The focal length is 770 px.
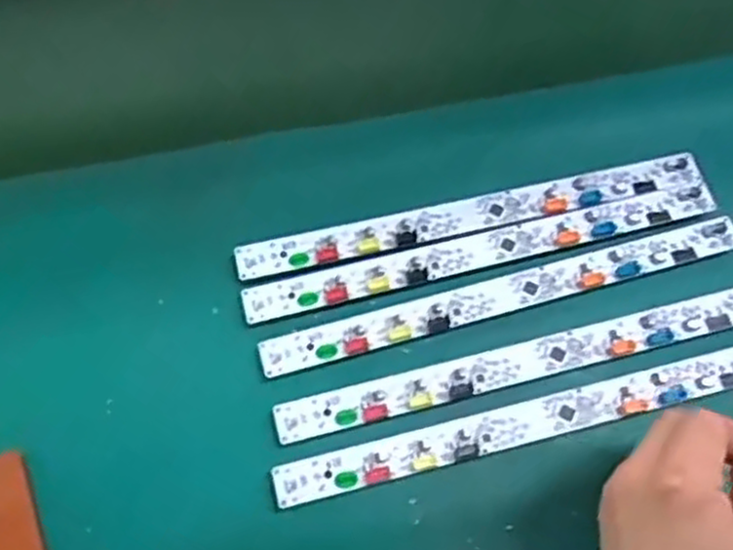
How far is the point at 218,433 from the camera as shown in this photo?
0.42 meters

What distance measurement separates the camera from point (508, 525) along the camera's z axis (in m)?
0.40

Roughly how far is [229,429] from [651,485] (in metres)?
0.22

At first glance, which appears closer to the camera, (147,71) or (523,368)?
(523,368)

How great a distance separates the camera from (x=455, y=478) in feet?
1.33

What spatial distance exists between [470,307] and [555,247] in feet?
0.22

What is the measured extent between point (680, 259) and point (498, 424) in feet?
0.50

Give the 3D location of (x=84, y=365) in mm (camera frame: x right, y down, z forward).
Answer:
(-161, 51, 441)

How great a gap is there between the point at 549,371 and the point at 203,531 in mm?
204

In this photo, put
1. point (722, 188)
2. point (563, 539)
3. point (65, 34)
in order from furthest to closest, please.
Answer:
1. point (65, 34)
2. point (722, 188)
3. point (563, 539)

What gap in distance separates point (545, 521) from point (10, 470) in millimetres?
283

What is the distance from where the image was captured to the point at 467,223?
0.47 m

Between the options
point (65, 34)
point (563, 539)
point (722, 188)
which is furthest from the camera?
point (65, 34)

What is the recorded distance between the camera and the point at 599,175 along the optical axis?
18.83 inches

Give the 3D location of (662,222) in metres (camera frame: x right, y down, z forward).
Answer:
(0.178, -0.031, 0.466)

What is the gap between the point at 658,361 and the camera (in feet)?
1.40

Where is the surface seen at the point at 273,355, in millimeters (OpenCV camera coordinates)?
(-52, 45, 432)

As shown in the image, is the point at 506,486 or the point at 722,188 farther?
the point at 722,188

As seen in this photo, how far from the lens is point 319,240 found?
45.8 centimetres

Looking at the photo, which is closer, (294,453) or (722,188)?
(294,453)

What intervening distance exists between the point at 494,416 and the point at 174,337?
18.7 cm

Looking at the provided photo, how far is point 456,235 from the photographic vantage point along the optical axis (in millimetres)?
465

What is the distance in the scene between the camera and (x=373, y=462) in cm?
40.5
